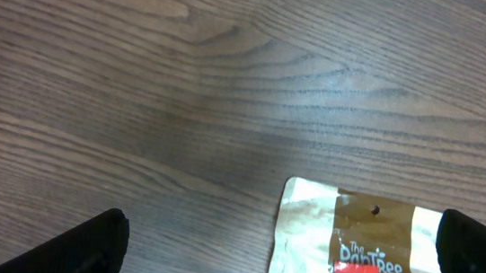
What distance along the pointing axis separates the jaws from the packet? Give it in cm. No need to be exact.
Approx. 11cm
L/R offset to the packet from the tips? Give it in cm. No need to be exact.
5cm to the right
